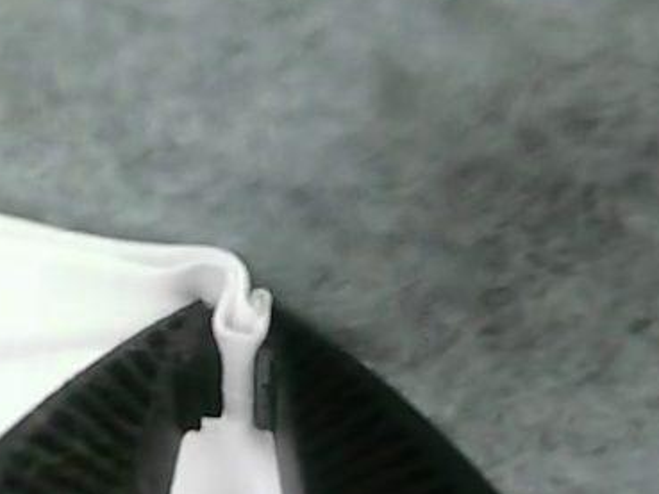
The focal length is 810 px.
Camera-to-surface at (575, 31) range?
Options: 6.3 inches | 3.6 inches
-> 3.6 inches
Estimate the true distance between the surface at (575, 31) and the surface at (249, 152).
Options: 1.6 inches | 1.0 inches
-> 1.6 inches
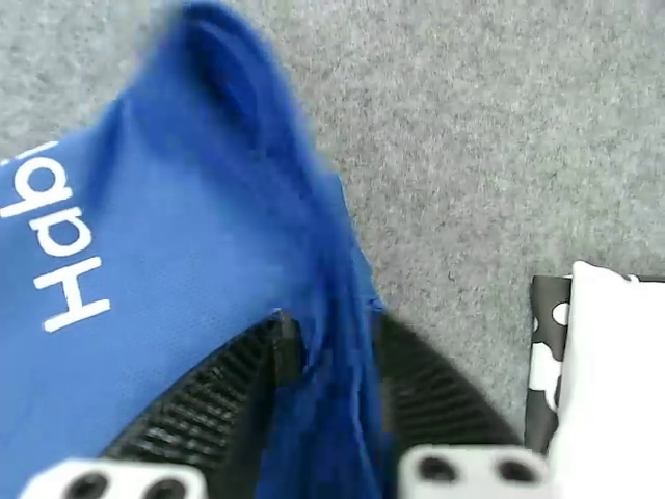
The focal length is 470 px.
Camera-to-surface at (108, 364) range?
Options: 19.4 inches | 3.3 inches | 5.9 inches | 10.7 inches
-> 5.9 inches
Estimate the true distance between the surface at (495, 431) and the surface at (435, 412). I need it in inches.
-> 0.4 inches
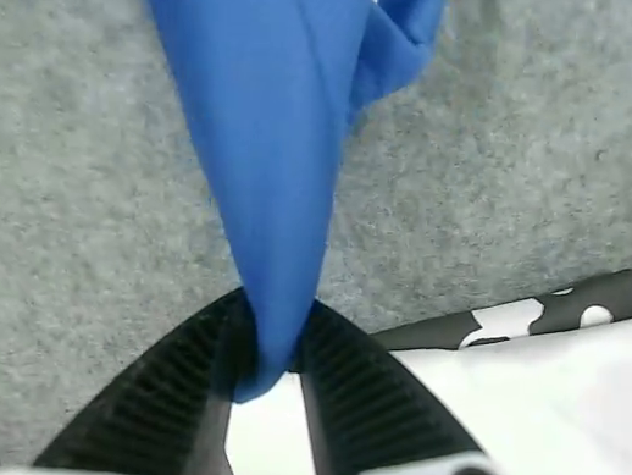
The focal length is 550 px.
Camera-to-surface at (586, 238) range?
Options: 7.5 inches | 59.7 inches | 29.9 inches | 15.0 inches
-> 7.5 inches
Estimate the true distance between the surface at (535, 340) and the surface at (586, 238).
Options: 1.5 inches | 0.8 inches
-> 1.5 inches
